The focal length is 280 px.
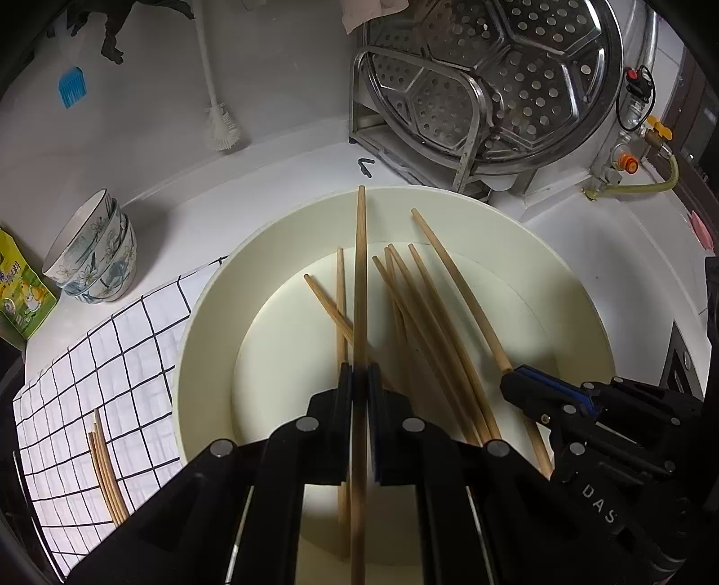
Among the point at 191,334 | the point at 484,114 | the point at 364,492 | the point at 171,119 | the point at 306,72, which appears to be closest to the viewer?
the point at 364,492

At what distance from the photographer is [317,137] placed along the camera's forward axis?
1.178 feet

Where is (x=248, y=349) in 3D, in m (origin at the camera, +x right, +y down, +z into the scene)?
(-0.083, 0.036, 0.193)

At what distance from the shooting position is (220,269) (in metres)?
0.159

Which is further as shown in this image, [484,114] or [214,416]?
[484,114]

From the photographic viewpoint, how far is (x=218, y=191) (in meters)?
0.324

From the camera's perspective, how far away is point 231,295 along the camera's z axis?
0.171m

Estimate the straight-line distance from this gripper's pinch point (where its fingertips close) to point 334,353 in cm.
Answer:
6.7

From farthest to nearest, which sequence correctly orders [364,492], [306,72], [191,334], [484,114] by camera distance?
1. [306,72]
2. [484,114]
3. [191,334]
4. [364,492]

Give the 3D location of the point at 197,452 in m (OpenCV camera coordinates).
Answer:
(-0.088, 0.082, 0.114)

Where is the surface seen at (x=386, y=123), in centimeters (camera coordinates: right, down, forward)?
(4.4, -28.7, 37.7)

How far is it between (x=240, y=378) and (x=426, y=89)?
0.331 m

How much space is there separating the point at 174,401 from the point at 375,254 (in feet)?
0.625

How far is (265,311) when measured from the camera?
0.208m

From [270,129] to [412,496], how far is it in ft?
1.428

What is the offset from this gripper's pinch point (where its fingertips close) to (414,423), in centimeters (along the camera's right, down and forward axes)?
(1.7, 0.3, -5.3)

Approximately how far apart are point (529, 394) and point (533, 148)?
19.9 cm

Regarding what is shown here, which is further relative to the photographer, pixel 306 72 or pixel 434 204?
pixel 306 72

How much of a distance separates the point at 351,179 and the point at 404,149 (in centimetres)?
8.9

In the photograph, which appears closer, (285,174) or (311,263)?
(311,263)

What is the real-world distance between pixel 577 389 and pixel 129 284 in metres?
0.411

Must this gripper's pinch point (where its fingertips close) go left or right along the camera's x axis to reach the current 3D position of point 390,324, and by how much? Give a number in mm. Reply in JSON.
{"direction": "right", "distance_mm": 24}

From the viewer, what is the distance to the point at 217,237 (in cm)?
28.2

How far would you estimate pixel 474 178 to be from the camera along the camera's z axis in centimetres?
24.8

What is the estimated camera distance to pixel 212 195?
31.9 cm

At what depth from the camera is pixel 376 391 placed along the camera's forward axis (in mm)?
95

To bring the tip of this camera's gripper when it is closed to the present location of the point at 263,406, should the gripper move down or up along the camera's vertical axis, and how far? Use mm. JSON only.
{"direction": "down", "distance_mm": 38}
